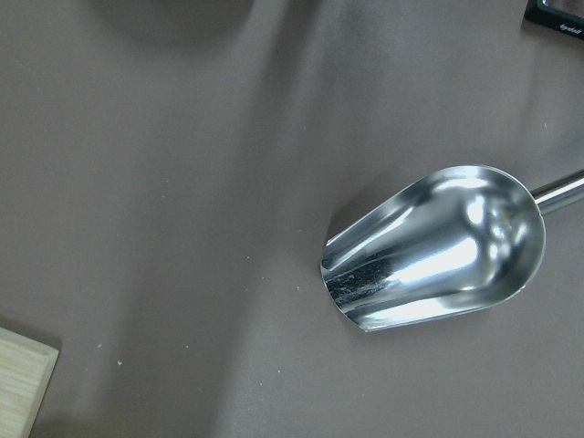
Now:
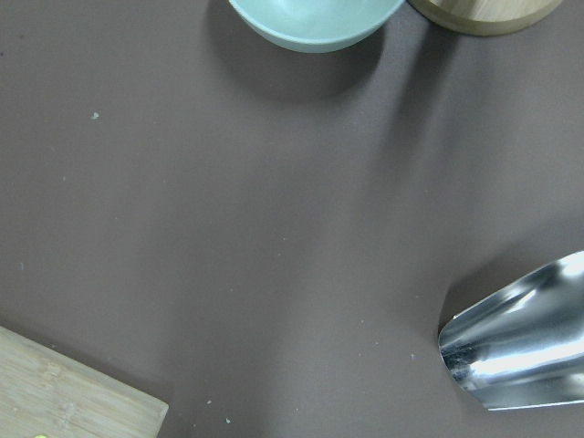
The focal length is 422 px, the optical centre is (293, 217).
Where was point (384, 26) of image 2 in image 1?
out of view
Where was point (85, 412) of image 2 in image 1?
out of view
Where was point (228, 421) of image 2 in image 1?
[119, 362]
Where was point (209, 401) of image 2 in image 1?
[100, 345]
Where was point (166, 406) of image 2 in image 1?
[55, 351]
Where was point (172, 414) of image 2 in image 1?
[64, 360]
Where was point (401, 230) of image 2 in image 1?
[282, 166]
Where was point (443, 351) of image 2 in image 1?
[325, 281]
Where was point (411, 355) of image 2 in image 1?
[297, 287]
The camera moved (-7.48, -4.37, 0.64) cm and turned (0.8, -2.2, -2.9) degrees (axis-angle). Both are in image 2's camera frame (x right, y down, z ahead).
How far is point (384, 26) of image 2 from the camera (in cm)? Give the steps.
Same point in image 1: out of view, so can't triangulate
Depth ≈ 31.9 cm
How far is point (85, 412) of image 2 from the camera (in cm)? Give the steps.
Same point in image 1: out of view, so can't triangulate
Depth ≈ 30.0 cm
